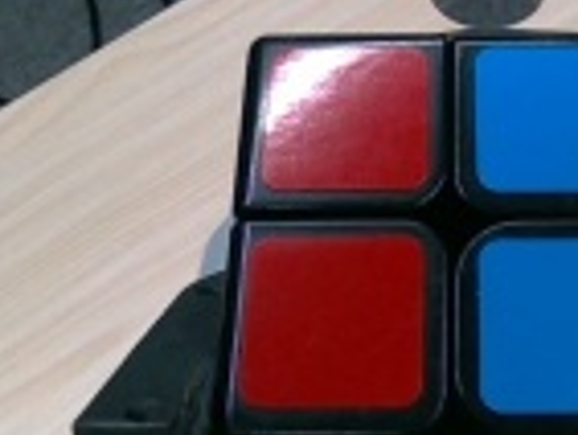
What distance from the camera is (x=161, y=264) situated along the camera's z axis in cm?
32.6

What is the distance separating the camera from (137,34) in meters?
0.394

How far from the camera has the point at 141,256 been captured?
330 millimetres

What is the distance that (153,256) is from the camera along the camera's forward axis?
1.080ft

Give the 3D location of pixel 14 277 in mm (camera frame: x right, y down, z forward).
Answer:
(-94, 22, 333)

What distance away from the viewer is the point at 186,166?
0.350 metres

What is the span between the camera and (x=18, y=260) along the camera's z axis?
337 mm

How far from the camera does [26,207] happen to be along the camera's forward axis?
351 millimetres

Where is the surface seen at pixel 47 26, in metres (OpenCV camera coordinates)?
(-0.328, -0.263, 1.355)

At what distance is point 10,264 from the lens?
13.25 inches

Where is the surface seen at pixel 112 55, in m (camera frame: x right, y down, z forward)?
(-0.069, -0.065, 0.389)

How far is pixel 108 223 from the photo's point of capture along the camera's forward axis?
34.0 centimetres
